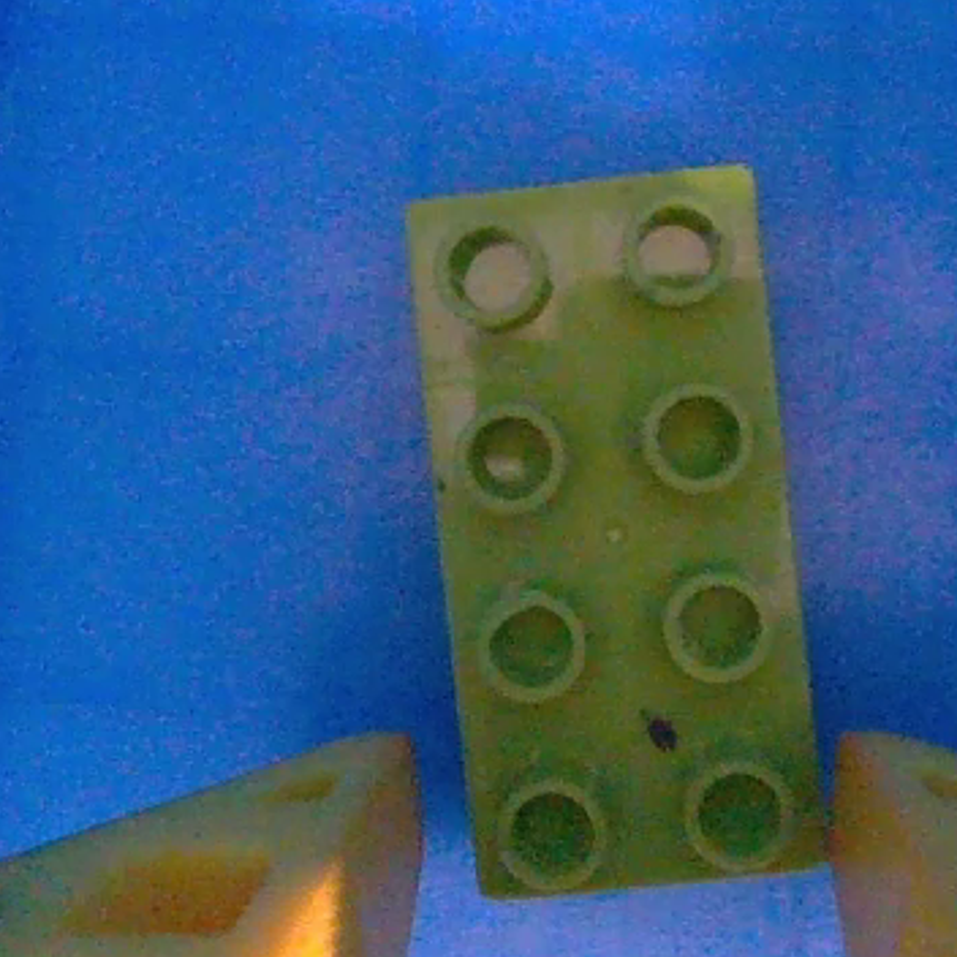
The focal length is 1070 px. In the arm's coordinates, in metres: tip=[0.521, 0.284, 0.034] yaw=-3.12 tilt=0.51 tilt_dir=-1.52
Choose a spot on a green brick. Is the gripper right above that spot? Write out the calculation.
Green brick: pixel (607, 536)
Going straight down, the gripper lands at: (626, 789)
Error right in the image ≈ -0.002 m
Error up in the image ≈ 0.023 m
Image right, in the arm's axes = (cos(yaw), sin(yaw)) = (cos(-3.12), sin(-3.12)) = (-1.000, -0.022)
Image up, in the arm's axes = (-sin(yaw), cos(yaw)) = (0.022, -1.000)
Move = error right * image right + error up * image up = -0.002 * (-1.000, -0.022) + 0.023 * (0.022, -1.000) = (0.003, -0.023) m
Target = tip + move = (0.521, 0.284) + (0.003, -0.023) = (0.524, 0.261) m
Length of the move = sqrt(0.003^2 + (-0.023)^2) = 0.023 m
Lined up (within 0.02 m)? 0.023 >= 0.02, so no
